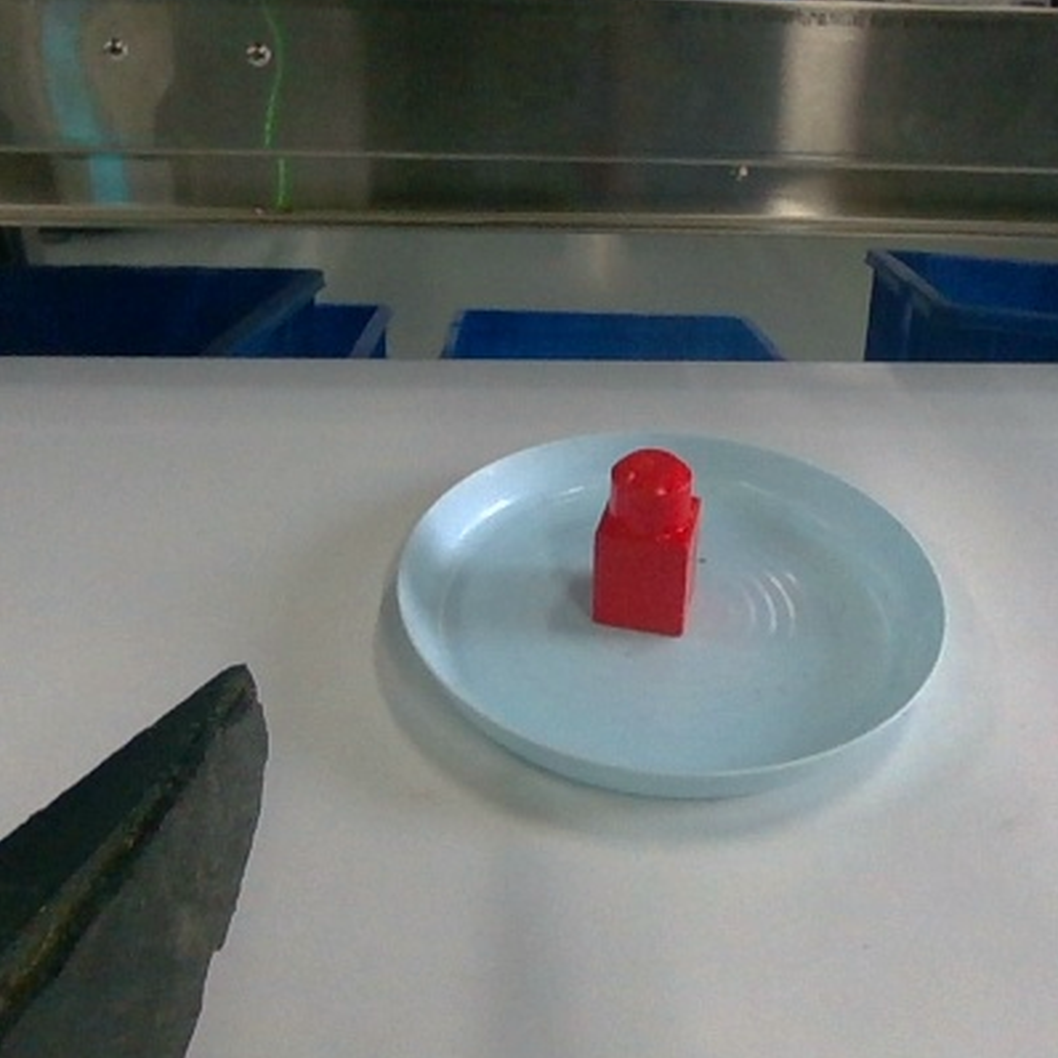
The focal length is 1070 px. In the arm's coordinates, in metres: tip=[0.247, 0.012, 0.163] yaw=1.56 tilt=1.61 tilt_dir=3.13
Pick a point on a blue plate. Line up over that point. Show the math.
Blue plate: at (812, 639)
Where the gripper would land: below the image
Gap right in the image ≈ 0.061 m
Gap up in the image ≈ 0.212 m
Image right, in the arm's axes = (cos(yaw), sin(yaw)) = (cos(1.56), sin(1.56)) = (0.011, 1.000)
Image up, in the arm's axes = (-sin(yaw), cos(yaw)) = (-1.000, 0.011)
Move = gap right × image right + gap up × image up = 0.061 × (0.011, 1.000) + 0.212 × (-1.000, 0.011) = (-0.211, 0.063) m
Goal = tip + move = (0.247, 0.012) + (-0.211, 0.063) = (0.036, 0.075) m
Distance to move = √((-0.211)² + 0.063²) = 0.220 m
Lined up already (within 0.02 m)? 0.220 ≥ 0.02, so no
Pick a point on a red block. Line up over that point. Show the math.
Red block: at (647, 532)
Where the gripper would land: below the image
Gap right in the image ≈ 0.004 m
Gap up in the image ≈ 0.216 m
Image right, in the arm's axes = (cos(yaw), sin(yaw)) = (cos(1.56), sin(1.56)) = (0.011, 1.000)
Image up, in the arm's axes = (-sin(yaw), cos(yaw)) = (-1.000, 0.011)
Move = gap right × image right + gap up × image up = 0.004 × (0.011, 1.000) + 0.216 × (-1.000, 0.011) = (-0.216, 0.006) m
Goal = tip + move = (0.247, 0.012) + (-0.216, 0.006) = (0.031, 0.018) m
Distance to move = √((-0.216)² + 0.006²) = 0.216 m
Lined up already (within 0.02 m)? 0.216 ≥ 0.02, so no
